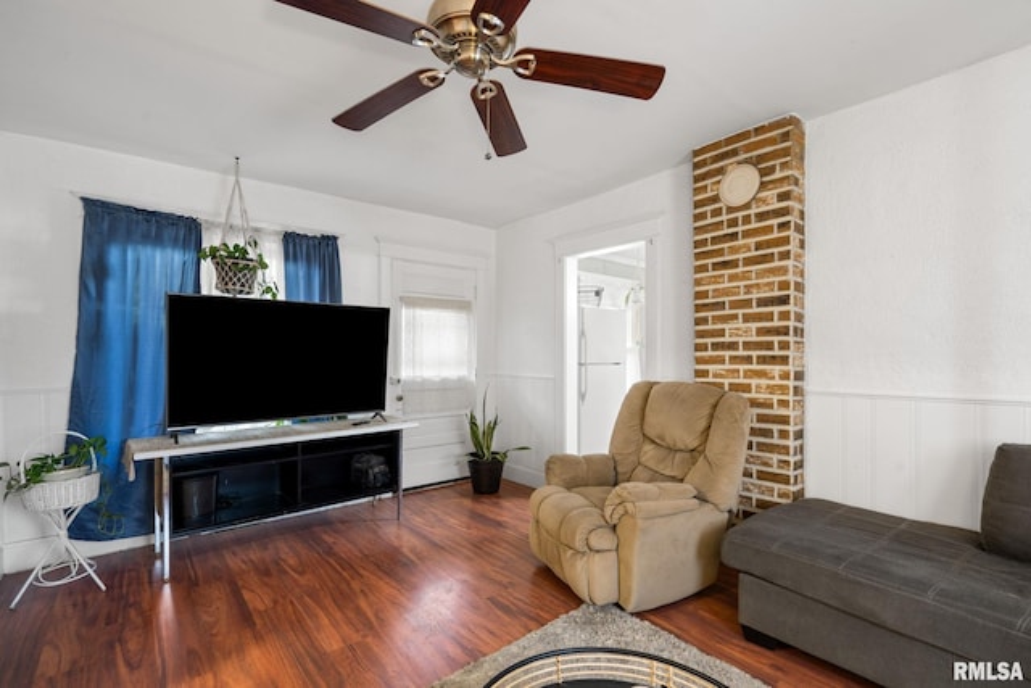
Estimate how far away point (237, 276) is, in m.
3.047
